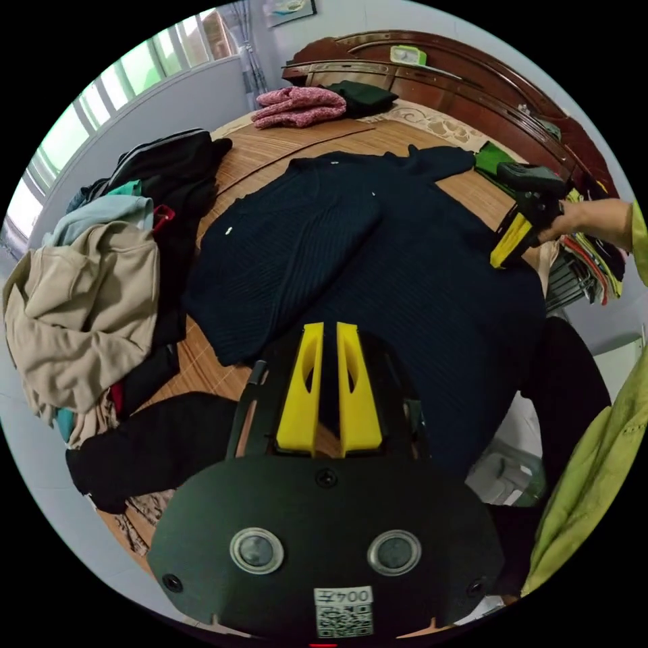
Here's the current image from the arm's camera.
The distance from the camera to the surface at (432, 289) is 30.5cm.
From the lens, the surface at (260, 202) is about 40.1cm away.
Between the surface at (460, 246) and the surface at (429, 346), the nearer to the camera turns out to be the surface at (429, 346).
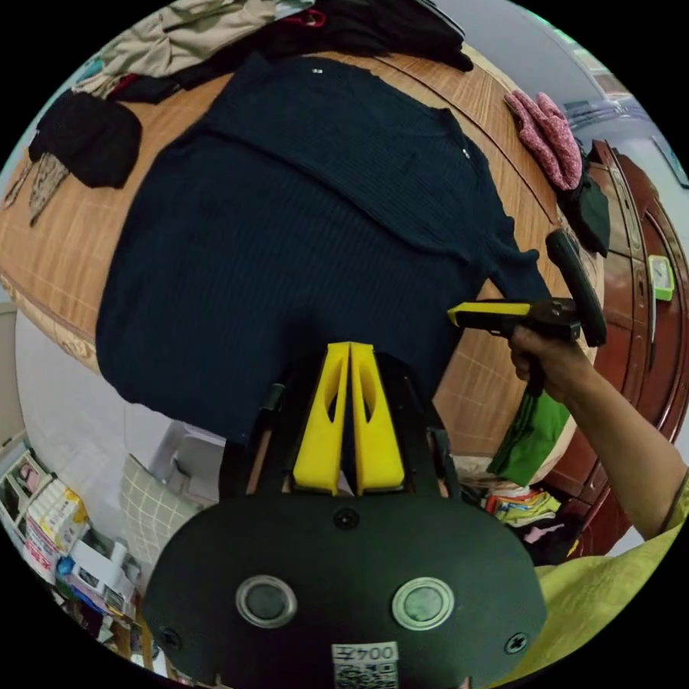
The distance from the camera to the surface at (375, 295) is 30.2cm.
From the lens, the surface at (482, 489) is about 61.2cm away.
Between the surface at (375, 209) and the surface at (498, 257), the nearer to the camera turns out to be the surface at (375, 209).
